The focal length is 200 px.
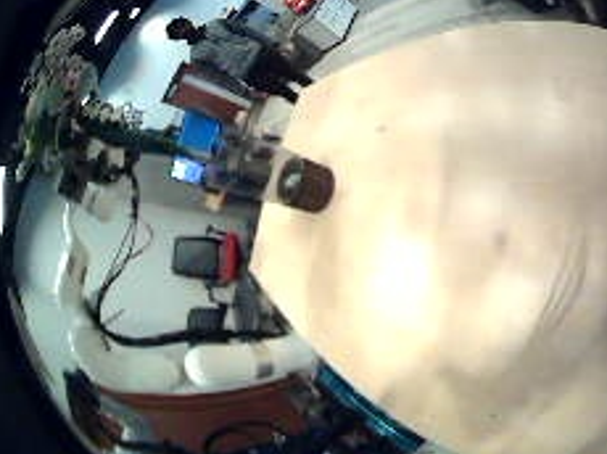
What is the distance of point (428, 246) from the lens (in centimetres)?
24.1

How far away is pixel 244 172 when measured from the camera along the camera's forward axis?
334 millimetres

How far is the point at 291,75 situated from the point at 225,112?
8.832ft

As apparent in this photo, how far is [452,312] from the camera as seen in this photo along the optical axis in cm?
20.0

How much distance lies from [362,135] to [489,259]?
0.34 meters

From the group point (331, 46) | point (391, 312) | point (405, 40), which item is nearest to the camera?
point (391, 312)

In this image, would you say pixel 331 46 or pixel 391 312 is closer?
pixel 391 312

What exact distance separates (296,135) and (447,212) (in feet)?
1.81

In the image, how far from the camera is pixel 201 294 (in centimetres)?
194.4

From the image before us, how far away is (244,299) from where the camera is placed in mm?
1525

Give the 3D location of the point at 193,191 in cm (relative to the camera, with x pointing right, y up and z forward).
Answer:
(-143.5, 42.4, 245.7)

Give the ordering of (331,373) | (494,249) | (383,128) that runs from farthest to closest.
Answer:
(331,373) > (383,128) > (494,249)

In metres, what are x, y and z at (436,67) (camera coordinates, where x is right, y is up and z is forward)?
(0.232, 0.301, 0.239)

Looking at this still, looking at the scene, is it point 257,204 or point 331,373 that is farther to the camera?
point 257,204

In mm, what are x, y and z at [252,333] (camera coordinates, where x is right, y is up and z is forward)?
(-193, -371, 662)

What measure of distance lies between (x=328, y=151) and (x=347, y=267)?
28.8 cm

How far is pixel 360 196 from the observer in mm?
364

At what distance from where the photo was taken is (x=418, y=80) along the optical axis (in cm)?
27.2

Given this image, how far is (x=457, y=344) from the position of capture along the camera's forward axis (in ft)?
0.61

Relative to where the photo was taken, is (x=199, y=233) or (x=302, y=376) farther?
(x=199, y=233)

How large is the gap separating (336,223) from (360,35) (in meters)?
2.51

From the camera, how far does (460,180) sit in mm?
208

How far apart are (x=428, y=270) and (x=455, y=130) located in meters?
0.22
